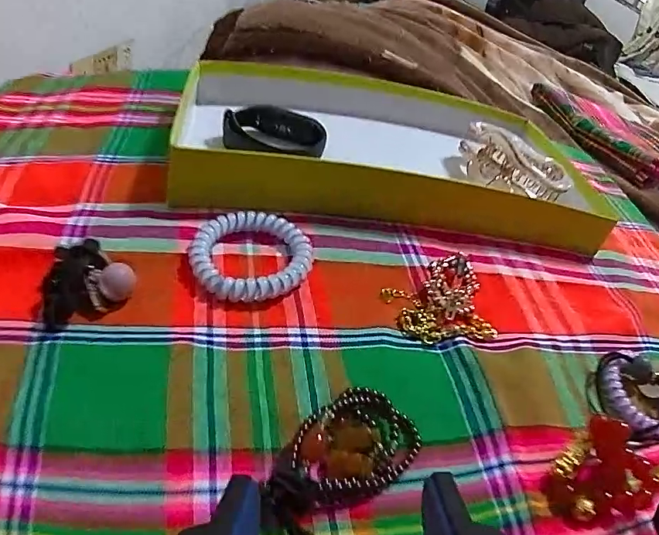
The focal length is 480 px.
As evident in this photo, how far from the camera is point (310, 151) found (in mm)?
270

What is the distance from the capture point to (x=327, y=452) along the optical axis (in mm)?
139

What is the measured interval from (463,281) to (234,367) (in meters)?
0.122

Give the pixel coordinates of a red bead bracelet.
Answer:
[601, 474]

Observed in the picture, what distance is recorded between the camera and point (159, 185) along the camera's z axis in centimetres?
24.4

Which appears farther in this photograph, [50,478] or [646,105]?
[646,105]

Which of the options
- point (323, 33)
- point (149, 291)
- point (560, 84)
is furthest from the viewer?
point (560, 84)

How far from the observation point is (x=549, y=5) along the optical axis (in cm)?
186.2

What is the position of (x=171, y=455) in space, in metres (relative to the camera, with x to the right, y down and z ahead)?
(-0.050, 0.057, 0.135)

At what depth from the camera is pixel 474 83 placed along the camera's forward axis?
62.5cm

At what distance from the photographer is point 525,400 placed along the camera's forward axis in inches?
7.12

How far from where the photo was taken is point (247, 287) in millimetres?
188

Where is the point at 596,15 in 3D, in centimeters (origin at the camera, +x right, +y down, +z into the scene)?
(139.3, -145.1, 202.9)

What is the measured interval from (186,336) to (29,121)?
235 mm

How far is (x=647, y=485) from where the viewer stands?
0.147 m

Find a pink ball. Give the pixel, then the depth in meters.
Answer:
(87, 288), 0.171 meters

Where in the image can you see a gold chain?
(442, 300)

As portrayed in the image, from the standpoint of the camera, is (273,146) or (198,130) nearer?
(273,146)

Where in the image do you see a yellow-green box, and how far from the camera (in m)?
[346, 192], 0.239 m

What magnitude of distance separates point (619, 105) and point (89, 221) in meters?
1.503

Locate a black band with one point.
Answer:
(276, 130)

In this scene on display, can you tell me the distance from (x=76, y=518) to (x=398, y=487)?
10.4 centimetres

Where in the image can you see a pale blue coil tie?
(253,255)
